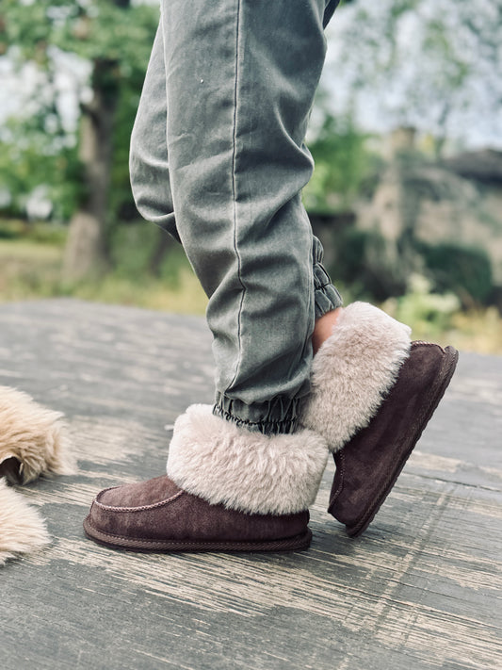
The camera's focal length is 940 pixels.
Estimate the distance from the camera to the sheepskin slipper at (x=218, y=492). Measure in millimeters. 1065 millimeters.
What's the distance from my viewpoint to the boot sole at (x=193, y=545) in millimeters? 1076 millimeters.
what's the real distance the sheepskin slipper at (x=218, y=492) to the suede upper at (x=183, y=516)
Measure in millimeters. 50 millimeters.
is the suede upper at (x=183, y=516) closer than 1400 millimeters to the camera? Yes.
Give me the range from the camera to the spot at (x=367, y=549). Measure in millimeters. 1107 millimeters.
